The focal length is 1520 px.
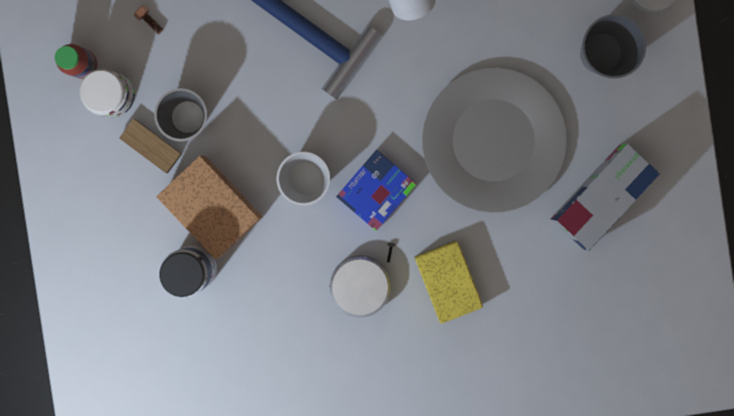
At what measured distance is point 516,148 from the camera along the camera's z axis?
213.9 cm

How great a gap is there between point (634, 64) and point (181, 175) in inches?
24.78

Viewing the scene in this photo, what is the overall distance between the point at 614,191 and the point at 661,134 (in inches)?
5.27

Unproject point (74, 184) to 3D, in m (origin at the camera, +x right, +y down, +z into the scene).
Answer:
(-0.413, -0.034, 2.144)

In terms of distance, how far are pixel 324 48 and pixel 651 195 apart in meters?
0.505

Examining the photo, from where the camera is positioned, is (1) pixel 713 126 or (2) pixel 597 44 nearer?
(2) pixel 597 44

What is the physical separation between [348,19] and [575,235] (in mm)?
438

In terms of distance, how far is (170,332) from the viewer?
214.9cm

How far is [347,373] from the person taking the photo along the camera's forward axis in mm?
2150

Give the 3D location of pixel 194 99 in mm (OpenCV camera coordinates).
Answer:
(-239, -150, 2100)

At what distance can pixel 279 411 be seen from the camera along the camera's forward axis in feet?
7.058

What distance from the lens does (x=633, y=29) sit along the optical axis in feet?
6.716

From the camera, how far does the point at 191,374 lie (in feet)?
7.054

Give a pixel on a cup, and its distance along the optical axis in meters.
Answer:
(303, 178), 2.140 meters

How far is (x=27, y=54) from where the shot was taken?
2.140m

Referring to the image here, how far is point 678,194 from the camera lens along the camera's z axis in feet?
7.035

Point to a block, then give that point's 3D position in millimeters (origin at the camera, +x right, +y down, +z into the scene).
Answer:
(150, 146), at (-302, -86, 2121)

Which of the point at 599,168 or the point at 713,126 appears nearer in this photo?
the point at 599,168
